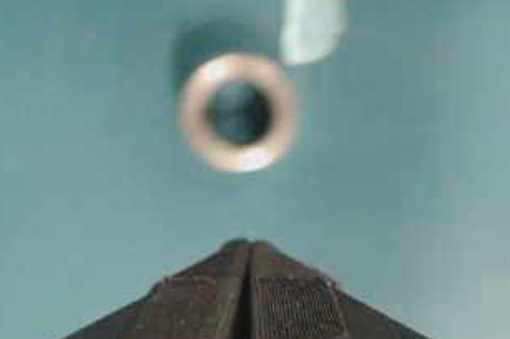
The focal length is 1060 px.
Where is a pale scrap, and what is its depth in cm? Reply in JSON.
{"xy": [311, 20], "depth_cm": 21.9}
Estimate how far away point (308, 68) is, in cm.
22.1
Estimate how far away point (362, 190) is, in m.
0.23
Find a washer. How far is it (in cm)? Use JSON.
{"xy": [241, 113], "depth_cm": 22.5}
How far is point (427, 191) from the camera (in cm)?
22.9
